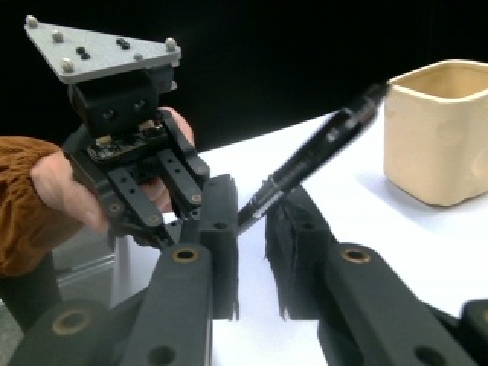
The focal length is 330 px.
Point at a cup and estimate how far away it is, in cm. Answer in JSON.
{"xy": [453, 110], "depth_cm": 25.2}
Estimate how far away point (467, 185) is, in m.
0.29
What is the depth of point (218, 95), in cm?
88.6
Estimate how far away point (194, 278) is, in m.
0.07
